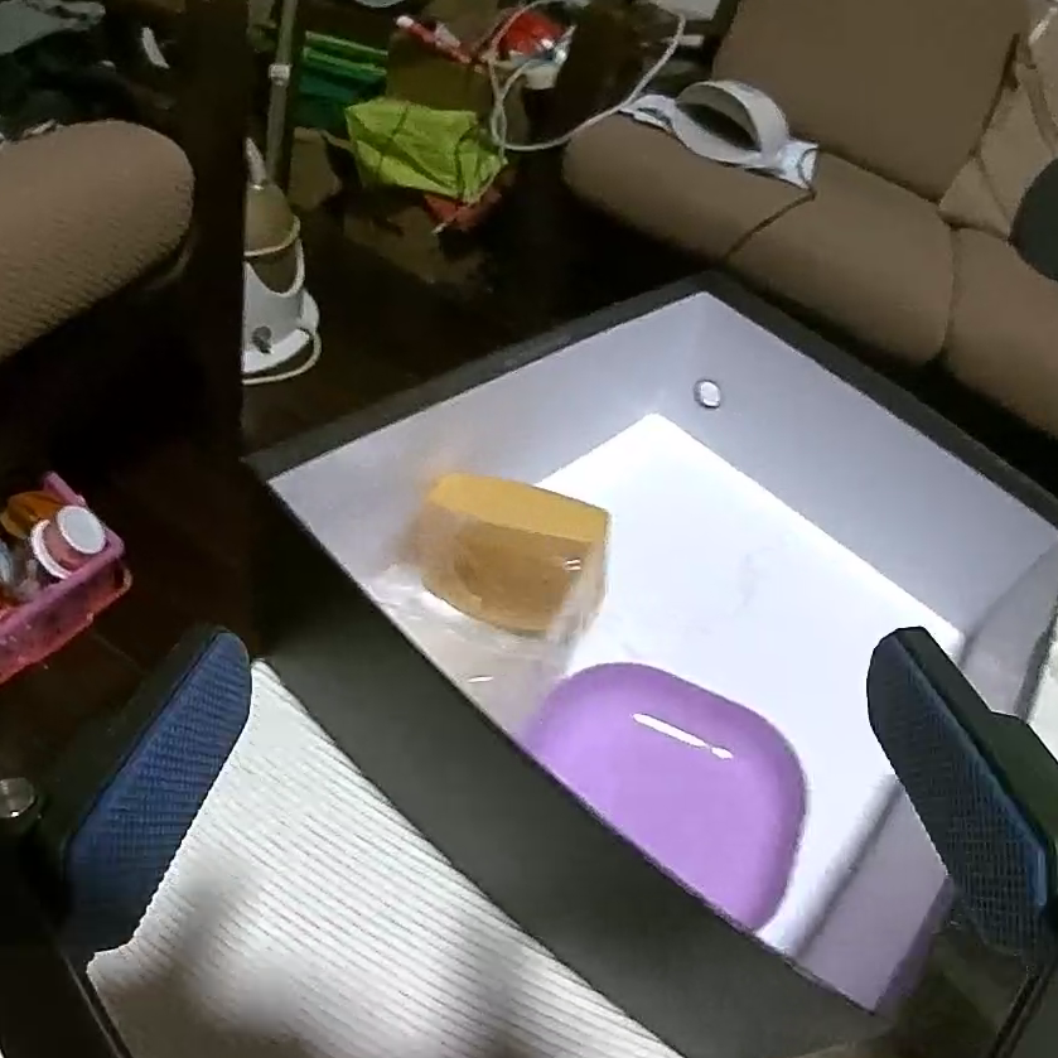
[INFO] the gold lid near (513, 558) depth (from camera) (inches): 14.7
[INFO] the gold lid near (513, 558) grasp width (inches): 4.1
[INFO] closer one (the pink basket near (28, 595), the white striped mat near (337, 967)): white striped mat
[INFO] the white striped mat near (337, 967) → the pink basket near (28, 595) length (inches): 24.0
